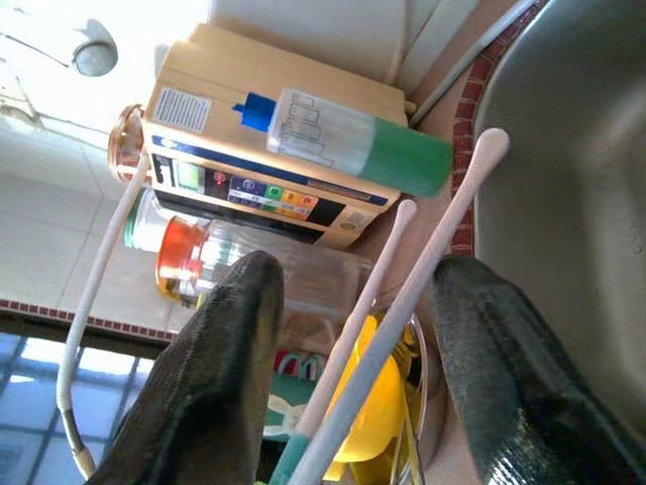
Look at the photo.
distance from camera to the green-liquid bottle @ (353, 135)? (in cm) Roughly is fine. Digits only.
35
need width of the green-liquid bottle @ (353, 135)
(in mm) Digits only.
55
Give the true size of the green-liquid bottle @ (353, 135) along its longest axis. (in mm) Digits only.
193
